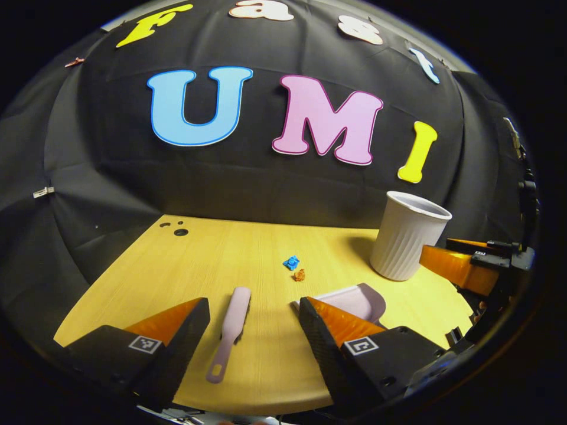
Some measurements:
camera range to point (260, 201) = 62.3 cm
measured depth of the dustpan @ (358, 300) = 36.5 cm
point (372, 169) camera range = 58.8 cm
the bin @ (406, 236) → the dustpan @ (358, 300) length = 20.4 cm
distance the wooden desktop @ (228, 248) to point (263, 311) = 25.5 cm
